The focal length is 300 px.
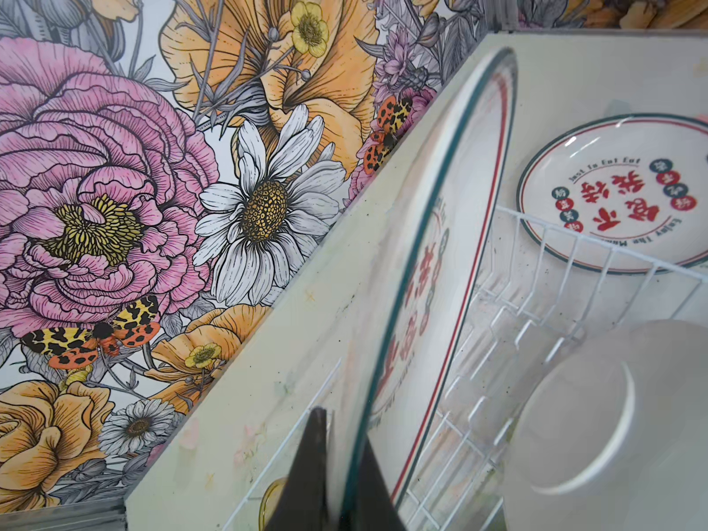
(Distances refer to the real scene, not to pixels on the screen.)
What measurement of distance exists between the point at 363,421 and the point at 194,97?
418mm

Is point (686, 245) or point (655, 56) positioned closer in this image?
point (686, 245)

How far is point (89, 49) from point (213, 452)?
559 mm

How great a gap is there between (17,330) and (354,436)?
517mm

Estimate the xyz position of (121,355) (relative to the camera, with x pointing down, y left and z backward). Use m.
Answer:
(0.133, 0.370, -0.455)

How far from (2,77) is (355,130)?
0.435 meters

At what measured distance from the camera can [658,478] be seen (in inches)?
6.83

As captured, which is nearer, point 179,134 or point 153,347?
point 179,134

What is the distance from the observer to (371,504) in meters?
0.062

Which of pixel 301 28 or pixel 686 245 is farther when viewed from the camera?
pixel 301 28

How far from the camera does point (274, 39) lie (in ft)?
1.242

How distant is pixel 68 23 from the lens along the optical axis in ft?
0.871

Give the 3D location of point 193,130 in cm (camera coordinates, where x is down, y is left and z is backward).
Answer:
(-16.5, 21.0, -37.1)

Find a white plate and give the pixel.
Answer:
(441, 258)

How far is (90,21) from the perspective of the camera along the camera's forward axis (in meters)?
0.273

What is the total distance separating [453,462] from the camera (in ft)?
1.144

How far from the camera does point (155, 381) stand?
51.7 centimetres

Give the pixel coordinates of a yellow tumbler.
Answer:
(273, 500)

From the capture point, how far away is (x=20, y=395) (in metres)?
0.393
